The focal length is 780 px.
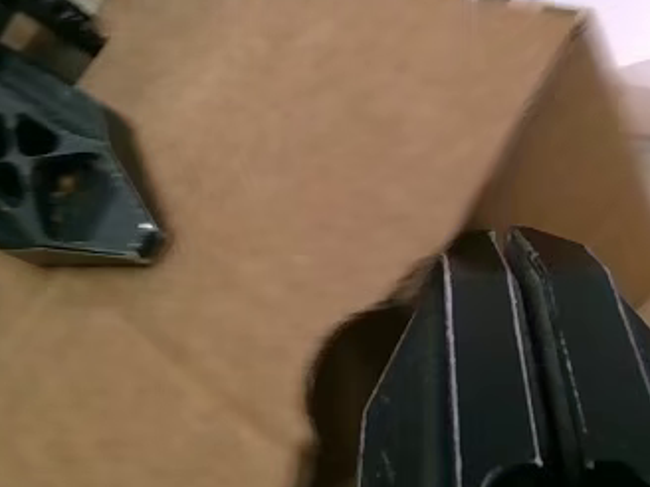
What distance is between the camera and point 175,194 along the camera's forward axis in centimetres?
12.1

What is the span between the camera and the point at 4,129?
0.451ft

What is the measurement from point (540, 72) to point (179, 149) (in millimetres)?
61

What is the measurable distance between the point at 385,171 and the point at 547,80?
0.94 inches

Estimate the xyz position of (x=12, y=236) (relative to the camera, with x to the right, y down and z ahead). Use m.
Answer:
(-0.047, -0.001, 0.126)

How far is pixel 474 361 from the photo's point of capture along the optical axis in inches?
2.69

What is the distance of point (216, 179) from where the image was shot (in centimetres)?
11.8

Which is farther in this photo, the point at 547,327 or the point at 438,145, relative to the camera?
the point at 438,145

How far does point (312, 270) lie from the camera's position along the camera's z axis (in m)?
0.100

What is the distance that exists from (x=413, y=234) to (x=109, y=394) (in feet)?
0.152

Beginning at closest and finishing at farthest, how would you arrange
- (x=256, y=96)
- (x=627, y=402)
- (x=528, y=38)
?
(x=627, y=402) → (x=528, y=38) → (x=256, y=96)

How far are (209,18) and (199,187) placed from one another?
40 millimetres

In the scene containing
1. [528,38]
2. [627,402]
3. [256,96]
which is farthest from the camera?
[256,96]

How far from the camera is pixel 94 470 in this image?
103 mm

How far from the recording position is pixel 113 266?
0.121m

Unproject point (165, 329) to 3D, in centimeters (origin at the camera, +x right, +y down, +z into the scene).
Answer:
(-2.1, 1.2, 10.9)

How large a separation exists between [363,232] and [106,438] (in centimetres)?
4.2

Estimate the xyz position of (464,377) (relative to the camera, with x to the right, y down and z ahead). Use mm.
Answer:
(12, 12, 66)

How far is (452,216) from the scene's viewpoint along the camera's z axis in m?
0.092

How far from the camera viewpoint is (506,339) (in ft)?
0.235

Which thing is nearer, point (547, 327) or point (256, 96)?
point (547, 327)

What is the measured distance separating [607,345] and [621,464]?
0.045 ft
